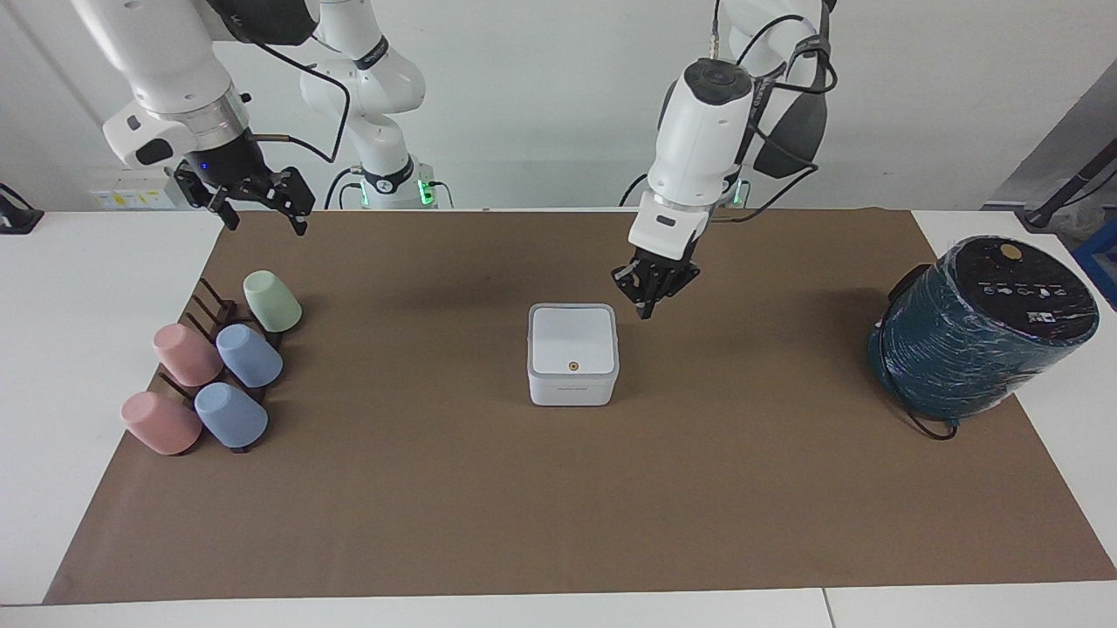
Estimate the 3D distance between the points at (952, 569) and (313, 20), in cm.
113.0
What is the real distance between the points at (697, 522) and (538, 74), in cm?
136.3
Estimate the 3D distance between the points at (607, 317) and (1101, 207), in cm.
273.2
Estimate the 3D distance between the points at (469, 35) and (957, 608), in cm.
167.3
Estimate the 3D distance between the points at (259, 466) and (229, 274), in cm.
44.4
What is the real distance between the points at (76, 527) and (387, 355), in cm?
51.7
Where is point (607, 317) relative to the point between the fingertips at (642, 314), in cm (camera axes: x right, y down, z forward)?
-4.0, 0.6, 13.0
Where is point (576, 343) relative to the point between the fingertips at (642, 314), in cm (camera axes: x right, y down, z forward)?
-9.5, 4.8, 9.6
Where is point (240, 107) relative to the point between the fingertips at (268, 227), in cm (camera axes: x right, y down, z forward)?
5.3, -10.2, -15.2
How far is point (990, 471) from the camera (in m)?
0.905
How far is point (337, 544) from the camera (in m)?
0.811
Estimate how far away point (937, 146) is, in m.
1.929
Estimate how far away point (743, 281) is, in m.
1.125
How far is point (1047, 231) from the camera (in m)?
1.247
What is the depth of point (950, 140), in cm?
191.9
